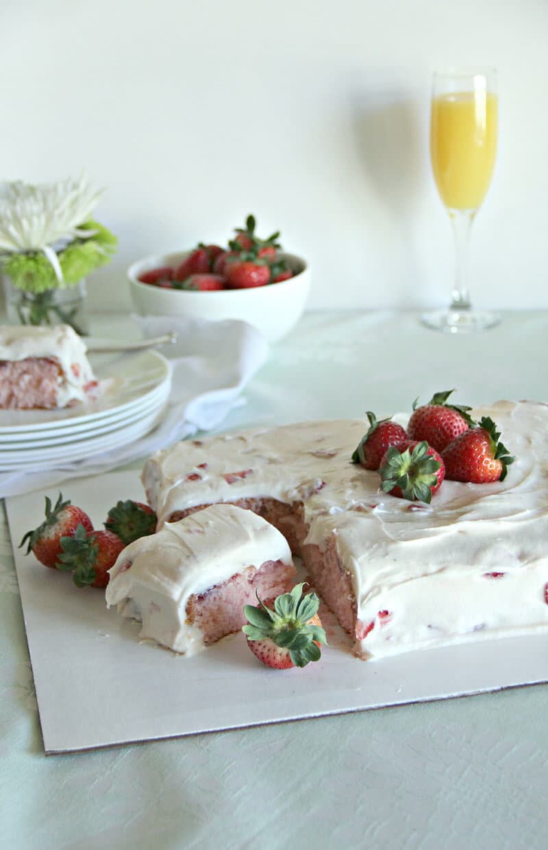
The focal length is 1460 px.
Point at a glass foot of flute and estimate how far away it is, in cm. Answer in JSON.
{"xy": [459, 320], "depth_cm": 123.5}
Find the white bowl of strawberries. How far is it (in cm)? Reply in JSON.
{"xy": [226, 283], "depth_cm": 113.9}
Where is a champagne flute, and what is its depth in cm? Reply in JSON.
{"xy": [462, 175], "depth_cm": 117.0}
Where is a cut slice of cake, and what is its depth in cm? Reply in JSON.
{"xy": [200, 577], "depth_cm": 79.3}
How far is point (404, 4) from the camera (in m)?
1.200
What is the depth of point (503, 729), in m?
0.746
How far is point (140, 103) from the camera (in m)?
1.229
